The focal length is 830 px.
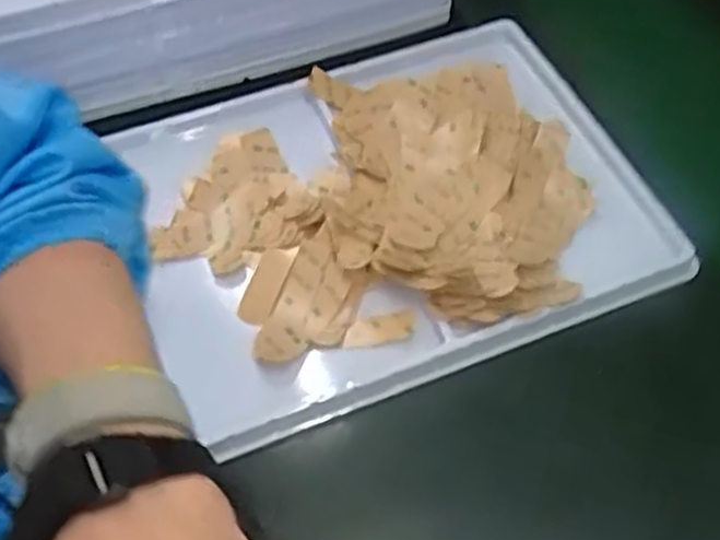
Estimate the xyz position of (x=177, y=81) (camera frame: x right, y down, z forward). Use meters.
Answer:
(-0.131, -0.135, 0.606)

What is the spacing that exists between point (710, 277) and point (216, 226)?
303mm

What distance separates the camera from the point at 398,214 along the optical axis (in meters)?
0.503

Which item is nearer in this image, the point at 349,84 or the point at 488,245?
the point at 488,245

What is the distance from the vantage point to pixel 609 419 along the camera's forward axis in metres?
0.490

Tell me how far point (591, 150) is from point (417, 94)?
0.121 m

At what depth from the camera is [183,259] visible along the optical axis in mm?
510

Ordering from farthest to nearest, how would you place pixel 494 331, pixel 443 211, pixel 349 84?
pixel 349 84
pixel 443 211
pixel 494 331

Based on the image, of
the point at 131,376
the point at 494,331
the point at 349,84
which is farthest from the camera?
the point at 349,84

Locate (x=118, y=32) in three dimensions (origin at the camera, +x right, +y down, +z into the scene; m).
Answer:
(-0.166, -0.164, 0.584)

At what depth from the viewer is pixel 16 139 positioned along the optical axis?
0.343 metres

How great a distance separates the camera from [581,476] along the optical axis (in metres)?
0.486

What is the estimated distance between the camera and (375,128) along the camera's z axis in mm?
554

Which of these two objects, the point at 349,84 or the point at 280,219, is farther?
the point at 349,84

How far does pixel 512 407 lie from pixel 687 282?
131 millimetres

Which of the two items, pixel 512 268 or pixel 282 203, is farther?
pixel 282 203

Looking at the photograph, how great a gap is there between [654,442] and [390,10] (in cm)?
35.1

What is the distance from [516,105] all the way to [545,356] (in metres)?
0.187

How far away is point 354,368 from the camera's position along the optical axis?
17.92 inches

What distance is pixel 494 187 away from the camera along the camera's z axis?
0.517 meters

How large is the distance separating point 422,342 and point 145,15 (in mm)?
302

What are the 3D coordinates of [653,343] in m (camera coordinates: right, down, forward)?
(0.176, 0.044, 0.490)

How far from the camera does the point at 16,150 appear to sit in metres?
0.341
